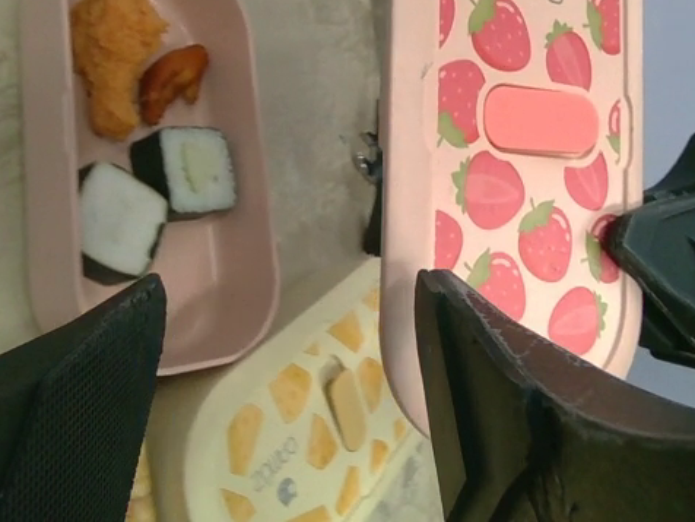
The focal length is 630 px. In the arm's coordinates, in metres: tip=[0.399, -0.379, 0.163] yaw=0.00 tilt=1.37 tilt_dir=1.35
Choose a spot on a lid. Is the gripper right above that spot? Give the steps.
Lid: pixel (511, 119)
Going straight down, the gripper lands at: (22, 348)
Gap right in the image ≈ 0.046 m
Gap up in the image ≈ 0.049 m
Image right, in the arm's axes = (cos(yaw), sin(yaw)) = (cos(0.00), sin(0.00)) = (1.000, 0.000)
Image up, in the arm's axes = (-sin(yaw), cos(yaw)) = (0.000, 1.000)
Move = gap right * image right + gap up * image up = 0.046 * (1.000, 0.000) + 0.049 * (0.000, 1.000) = (0.046, 0.049) m
New position = tip + move = (0.399, -0.379) + (0.046, 0.049) = (0.445, -0.330) m
Length of the move = sqrt(0.046^2 + 0.049^2) = 0.067 m
Lined up (within 0.02 m)? 0.067 >= 0.02, so no
